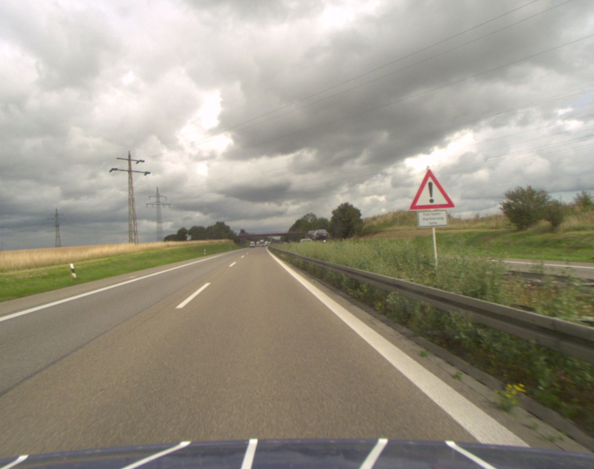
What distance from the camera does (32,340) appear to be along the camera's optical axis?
6477mm

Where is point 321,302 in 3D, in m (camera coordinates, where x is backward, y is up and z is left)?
(-10.57, -1.87, -0.59)

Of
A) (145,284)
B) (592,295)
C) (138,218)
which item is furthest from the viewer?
(138,218)

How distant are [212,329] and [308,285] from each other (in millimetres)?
7302

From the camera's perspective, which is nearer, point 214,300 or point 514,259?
point 214,300

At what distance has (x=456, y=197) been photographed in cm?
992

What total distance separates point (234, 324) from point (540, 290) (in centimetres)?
545

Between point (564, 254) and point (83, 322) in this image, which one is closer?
point (83, 322)

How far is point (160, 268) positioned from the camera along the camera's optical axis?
2710cm

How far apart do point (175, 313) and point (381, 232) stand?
63831 millimetres

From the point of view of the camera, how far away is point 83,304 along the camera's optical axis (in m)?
10.5

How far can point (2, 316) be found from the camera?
9.15 meters

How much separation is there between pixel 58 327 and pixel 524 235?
31.7m

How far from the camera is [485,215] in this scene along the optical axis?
51.9m

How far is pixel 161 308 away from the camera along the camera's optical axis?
32.3 feet

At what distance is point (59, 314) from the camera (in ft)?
29.9

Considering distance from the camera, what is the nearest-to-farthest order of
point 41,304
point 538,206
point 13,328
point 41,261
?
point 13,328 → point 41,304 → point 41,261 → point 538,206

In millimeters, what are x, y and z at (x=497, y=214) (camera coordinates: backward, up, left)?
(-48536, 2230, -23156)

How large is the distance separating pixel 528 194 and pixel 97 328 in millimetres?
33432

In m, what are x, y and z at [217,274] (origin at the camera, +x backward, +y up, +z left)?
(-20.42, -2.18, 4.47)

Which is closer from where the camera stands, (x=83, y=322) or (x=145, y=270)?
(x=83, y=322)

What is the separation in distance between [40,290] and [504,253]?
29.8 m

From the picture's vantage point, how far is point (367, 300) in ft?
31.7
